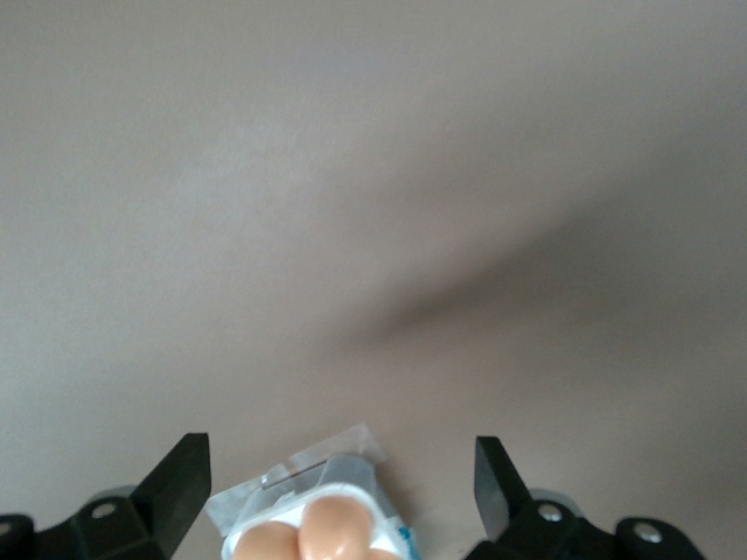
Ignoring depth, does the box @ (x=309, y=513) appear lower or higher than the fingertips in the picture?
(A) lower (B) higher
(A) lower
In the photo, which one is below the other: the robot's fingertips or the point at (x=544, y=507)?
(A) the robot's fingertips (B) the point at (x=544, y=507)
(B) the point at (x=544, y=507)
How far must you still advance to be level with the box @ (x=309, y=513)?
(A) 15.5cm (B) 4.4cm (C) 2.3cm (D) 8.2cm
(D) 8.2cm
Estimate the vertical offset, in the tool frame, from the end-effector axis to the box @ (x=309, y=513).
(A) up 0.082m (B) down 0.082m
(B) down 0.082m
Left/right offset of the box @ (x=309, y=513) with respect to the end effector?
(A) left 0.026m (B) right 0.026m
(A) left 0.026m
